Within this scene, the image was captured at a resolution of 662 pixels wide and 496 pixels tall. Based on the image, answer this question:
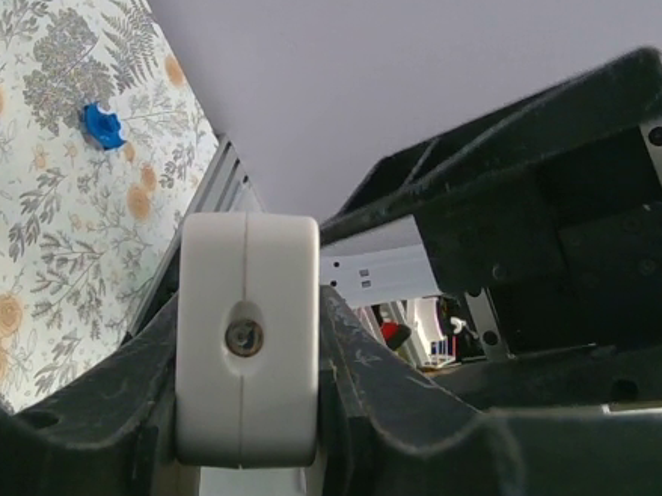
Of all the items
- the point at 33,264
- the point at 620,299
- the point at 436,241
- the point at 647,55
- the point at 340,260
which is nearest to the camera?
the point at 647,55

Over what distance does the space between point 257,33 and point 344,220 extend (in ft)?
2.18

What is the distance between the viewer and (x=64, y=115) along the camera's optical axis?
1.878ft

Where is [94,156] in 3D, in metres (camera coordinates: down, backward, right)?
(-0.089, -0.604, -0.229)

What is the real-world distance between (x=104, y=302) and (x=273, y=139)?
1.300 feet

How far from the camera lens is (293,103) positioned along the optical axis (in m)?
0.86

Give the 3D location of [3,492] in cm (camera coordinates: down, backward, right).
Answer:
(1.5, -3.8, -2.0)

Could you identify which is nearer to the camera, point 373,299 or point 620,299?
point 620,299

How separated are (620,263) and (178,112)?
656mm

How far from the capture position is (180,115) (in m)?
0.78

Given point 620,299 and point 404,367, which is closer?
point 404,367

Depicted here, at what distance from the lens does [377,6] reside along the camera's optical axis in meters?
0.77

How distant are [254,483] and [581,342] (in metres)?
0.64

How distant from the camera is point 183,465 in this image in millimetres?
93

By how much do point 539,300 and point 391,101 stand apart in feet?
2.12

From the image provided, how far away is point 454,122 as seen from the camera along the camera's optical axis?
2.812 feet

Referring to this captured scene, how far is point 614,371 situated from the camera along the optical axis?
0.21 m

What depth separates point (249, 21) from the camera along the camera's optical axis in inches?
31.13

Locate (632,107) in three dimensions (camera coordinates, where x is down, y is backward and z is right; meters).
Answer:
(-0.042, -0.200, 0.089)

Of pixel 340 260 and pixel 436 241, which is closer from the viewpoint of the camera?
pixel 436 241

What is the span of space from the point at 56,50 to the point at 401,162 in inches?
17.97

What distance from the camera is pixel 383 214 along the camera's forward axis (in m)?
0.20

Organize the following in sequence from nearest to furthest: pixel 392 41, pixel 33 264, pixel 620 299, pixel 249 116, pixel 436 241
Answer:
pixel 620 299 → pixel 436 241 → pixel 33 264 → pixel 392 41 → pixel 249 116
